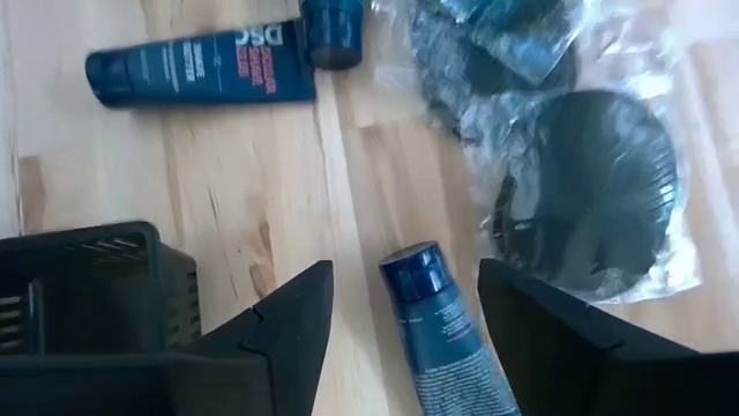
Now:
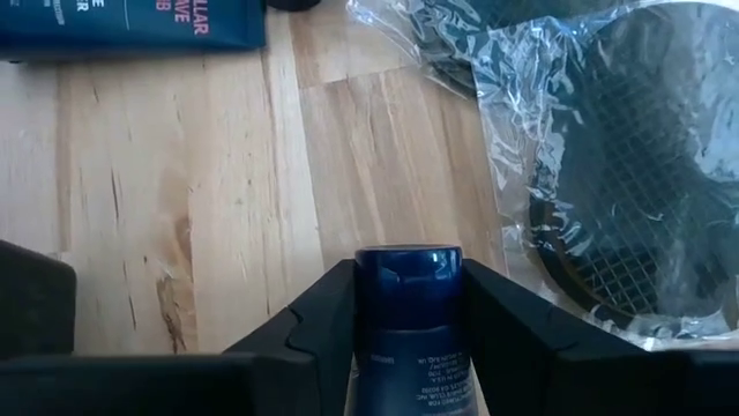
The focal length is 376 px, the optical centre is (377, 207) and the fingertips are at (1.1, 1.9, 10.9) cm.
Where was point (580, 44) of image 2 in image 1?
[531, 113]
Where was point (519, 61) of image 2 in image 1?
[491, 122]
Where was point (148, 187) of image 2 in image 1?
[236, 200]
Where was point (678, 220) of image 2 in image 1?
[582, 231]
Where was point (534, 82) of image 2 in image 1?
[500, 137]
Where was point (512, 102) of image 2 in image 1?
[485, 150]
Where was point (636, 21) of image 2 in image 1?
[568, 102]
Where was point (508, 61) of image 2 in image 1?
[485, 122]
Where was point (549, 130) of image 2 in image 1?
[508, 171]
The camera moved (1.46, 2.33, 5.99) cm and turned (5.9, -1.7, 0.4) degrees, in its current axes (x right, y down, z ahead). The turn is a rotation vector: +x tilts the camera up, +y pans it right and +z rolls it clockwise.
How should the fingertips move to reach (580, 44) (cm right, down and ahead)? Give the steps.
In image 1: (531, 113)
Lens distortion: small
Without the rotation = (531, 113) rotated by (-5.9, 1.7, -0.4) degrees = (540, 151)
Disparity in y = 151 - 44 = 107 px
Pixels from centre = 151 - 207 = -56 px
Depth = (focal length · move down - pixels from centre · move ahead) / disparity = (376 · 2.33 - (-56) · 5.99) / 107 = (876.08 - (-335.44)) / 107 = 1211.52 / 107 = 11.3 cm
Right of the camera = (x - centre x) · depth / focal length = (580 - 377) · 11.3 / 376 = 6.1 cm
Down from the camera = (y - centre y) · depth / focal length = (44 - 207) · 11.3 / 376 = -4.9 cm
Offset = (right, down, depth) - fingertips = (6.1, -4.9, 11.3) - (1.1, 1.9, 10.9) = (5.0, -6.8, 0.4) cm
Between the fingers? no
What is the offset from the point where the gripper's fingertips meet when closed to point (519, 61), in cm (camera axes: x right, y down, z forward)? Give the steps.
In image 1: (491, 122)
Lens distortion: small
Without the rotation = (491, 122) rotated by (-5.9, 1.7, -0.4) degrees = (501, 160)
Disparity in y = 160 - 61 = 99 px
Pixels from centre = 160 - 207 = -47 px
Depth = (focal length · move down - pixels from centre · move ahead) / disparity = (376 · 2.33 - (-47) · 5.99) / 99 = (876.08 - (-281.53)) / 99 = 1157.61 / 99 = 11.7 cm
Right of the camera = (x - centre x) · depth / focal length = (519 - 377) · 11.7 / 376 = 4.4 cm
Down from the camera = (y - centre y) · depth / focal length = (61 - 207) · 11.7 / 376 = -4.5 cm
Offset = (right, down, depth) - fingertips = (4.4, -4.5, 11.7) - (1.1, 1.9, 10.9) = (3.3, -6.4, 0.8) cm
Between the fingers? no
